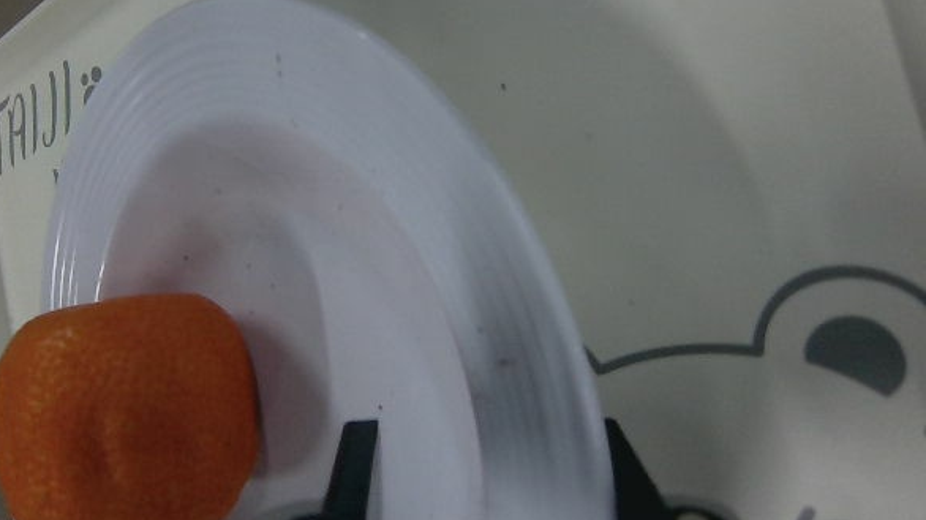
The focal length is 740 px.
In the gripper's frame, the plate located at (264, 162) sits relative to its pointing line, up or down, at 0.06 m up.
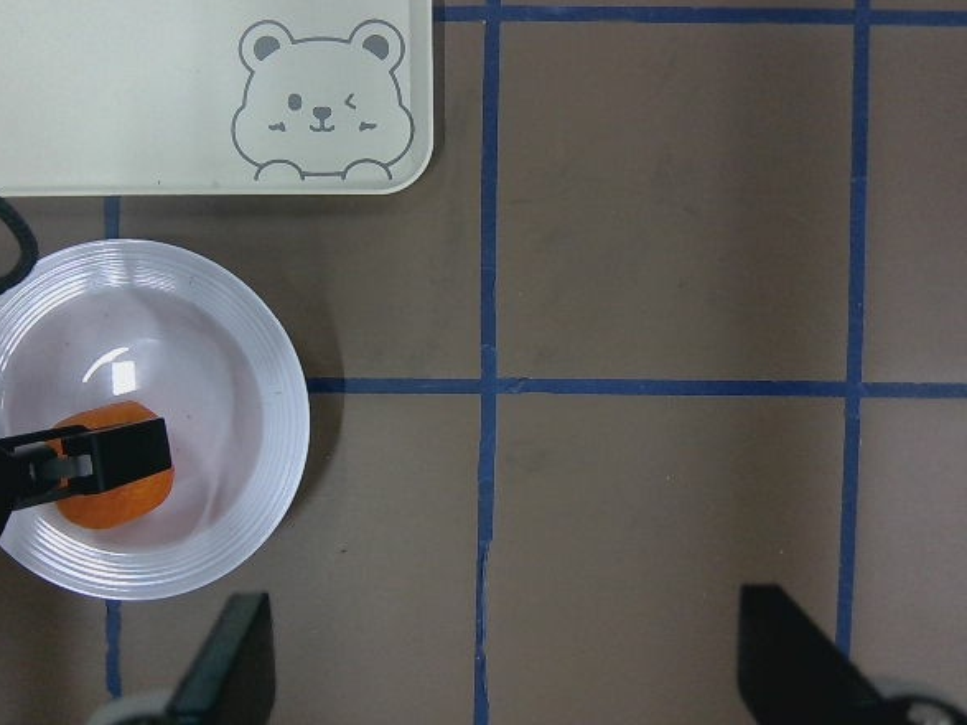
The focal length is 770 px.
In the gripper's frame, the plate located at (122, 320) sits relative to its pointing line, up or down, at 0.03 m up.
